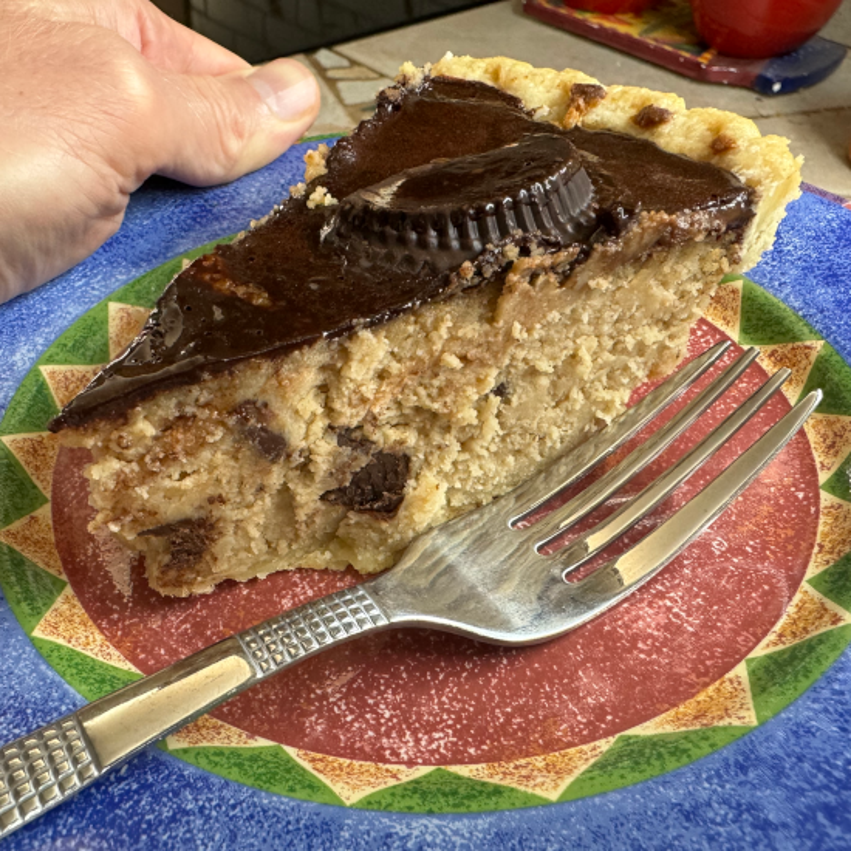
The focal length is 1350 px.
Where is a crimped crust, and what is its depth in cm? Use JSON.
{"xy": [667, 133], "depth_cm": 21.9}
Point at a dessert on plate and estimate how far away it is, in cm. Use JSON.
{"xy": [423, 322], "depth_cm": 18.9}
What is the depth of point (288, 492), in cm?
19.5
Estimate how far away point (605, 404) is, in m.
0.218
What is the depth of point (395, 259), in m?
0.188
